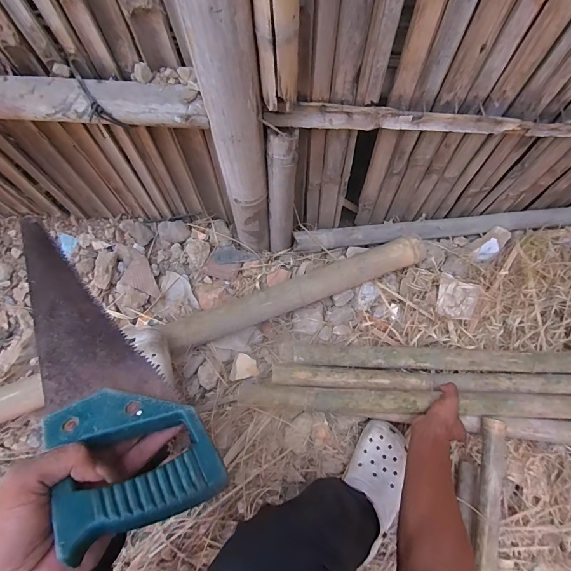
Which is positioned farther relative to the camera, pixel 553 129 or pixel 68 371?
pixel 553 129

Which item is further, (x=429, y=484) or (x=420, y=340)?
(x=420, y=340)

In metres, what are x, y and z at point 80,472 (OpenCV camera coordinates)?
(-0.137, 0.125, 0.243)

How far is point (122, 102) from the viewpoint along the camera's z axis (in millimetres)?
466

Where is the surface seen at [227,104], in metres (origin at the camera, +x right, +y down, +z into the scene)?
(-0.073, -0.231, 0.438)

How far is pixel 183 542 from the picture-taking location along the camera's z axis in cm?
65.8

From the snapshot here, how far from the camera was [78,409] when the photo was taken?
0.927ft

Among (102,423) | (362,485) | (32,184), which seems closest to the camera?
(102,423)

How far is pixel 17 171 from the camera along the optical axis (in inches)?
26.53

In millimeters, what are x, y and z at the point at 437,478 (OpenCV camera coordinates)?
(208, 262, 501)

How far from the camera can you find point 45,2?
0.391 meters

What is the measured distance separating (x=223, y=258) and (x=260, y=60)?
47.9cm

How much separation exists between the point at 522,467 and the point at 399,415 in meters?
0.243

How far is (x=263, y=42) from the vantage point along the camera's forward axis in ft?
1.250

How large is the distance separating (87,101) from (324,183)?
1.341 ft

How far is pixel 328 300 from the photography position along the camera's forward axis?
79.7cm

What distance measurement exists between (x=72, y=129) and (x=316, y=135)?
40.1 cm

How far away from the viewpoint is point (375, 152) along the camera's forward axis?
0.622m

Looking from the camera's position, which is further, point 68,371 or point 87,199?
point 87,199

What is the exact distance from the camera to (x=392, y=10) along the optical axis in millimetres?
394

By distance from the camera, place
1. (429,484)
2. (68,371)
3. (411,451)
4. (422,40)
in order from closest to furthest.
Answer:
(68,371), (422,40), (429,484), (411,451)

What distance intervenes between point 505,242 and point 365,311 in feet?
1.194

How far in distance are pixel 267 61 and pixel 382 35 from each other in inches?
5.82
